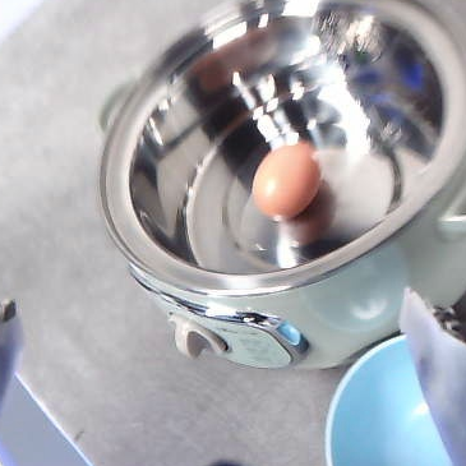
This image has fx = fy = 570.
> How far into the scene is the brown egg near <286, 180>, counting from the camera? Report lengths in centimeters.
approximately 37.6 centimeters
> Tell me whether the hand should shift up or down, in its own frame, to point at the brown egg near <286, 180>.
down
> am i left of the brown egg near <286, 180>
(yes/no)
yes
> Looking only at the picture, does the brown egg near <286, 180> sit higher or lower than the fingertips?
higher
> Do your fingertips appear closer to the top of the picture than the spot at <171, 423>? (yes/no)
yes
